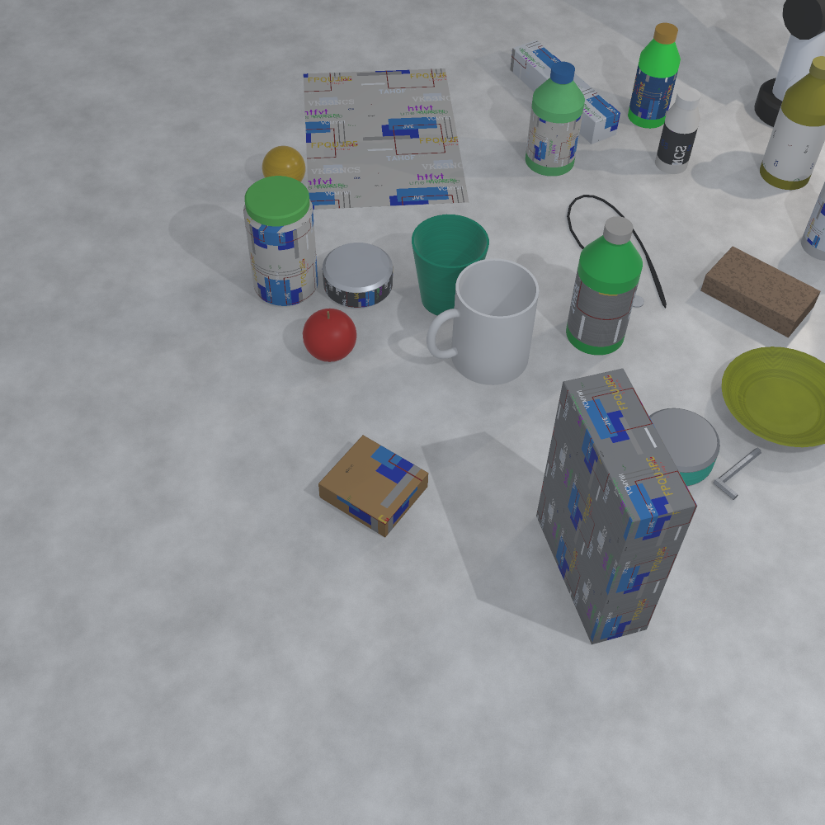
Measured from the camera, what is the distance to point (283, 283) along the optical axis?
127.1 cm

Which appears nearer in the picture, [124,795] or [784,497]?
[124,795]

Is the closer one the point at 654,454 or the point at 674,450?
the point at 654,454

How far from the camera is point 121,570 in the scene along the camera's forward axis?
1084mm

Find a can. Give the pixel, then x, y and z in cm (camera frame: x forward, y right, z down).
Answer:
[357, 275], at (129.5, -6.5, -16.4)

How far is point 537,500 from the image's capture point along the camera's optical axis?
1144 mm

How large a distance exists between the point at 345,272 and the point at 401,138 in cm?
30.9

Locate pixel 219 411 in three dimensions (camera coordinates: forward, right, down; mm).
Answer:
(1209, -215, -1)

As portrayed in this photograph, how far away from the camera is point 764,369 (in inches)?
49.14

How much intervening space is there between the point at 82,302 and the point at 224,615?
467 millimetres

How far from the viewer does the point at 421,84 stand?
1.586 meters

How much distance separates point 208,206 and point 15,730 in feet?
2.336

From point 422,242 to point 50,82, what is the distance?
67.3 centimetres

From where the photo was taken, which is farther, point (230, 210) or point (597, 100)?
point (597, 100)

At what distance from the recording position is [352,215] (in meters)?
1.410

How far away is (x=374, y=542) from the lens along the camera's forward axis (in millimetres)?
1109

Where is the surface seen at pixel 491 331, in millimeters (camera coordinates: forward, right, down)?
(1168, 85, -87)

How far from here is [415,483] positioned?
1.121m
